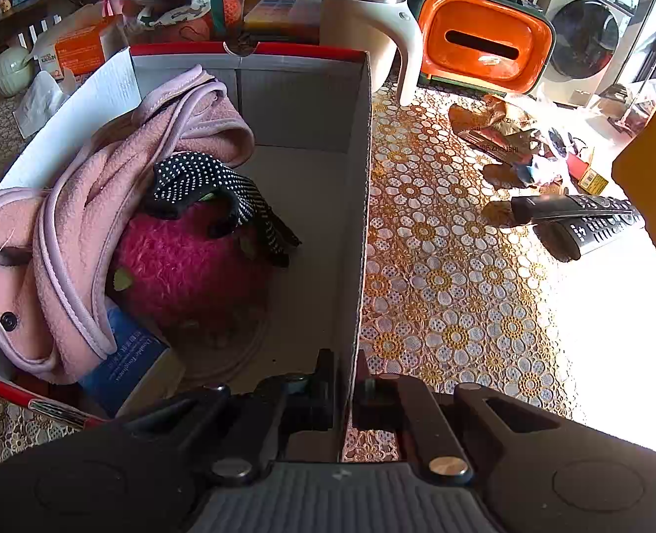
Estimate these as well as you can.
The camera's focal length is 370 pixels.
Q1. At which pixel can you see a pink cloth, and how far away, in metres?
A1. [72, 218], 0.139 m

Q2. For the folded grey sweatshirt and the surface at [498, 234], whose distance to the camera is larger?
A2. not in the image

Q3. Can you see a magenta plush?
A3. yes

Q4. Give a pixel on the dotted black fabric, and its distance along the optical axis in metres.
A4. [211, 188], 0.176 m

